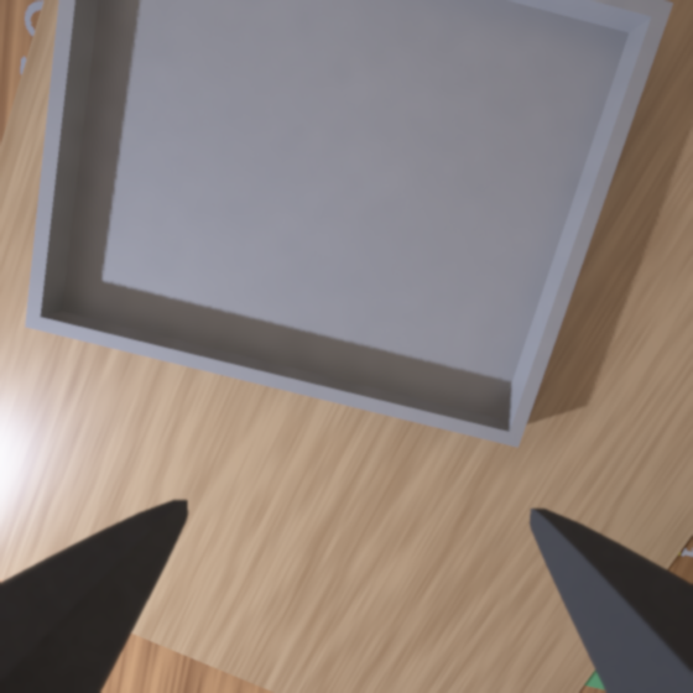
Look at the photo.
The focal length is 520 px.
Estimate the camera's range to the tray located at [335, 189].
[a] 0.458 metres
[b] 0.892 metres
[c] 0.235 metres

c

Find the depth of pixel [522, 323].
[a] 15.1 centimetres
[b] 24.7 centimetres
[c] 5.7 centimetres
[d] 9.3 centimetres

b

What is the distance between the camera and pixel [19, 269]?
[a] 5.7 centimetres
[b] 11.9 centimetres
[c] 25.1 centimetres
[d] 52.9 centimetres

c

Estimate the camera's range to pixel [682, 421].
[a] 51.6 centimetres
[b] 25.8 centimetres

b

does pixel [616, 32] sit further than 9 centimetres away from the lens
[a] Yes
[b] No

a

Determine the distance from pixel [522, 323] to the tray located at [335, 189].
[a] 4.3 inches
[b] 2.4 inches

a

